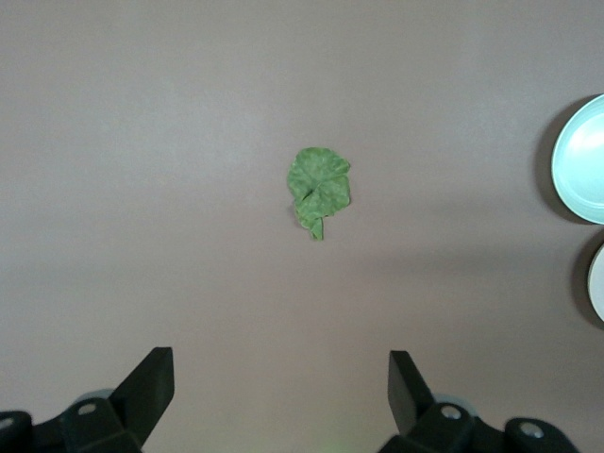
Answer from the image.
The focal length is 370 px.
Ignoring sideways offset, the green wrinkled lettuce leaf is ahead of the fingertips along the gripper's pointing direction by four hundred thirty-one millimetres.
To be in line with the green wrinkled lettuce leaf, the fingertips should slide thirty millimetres right.
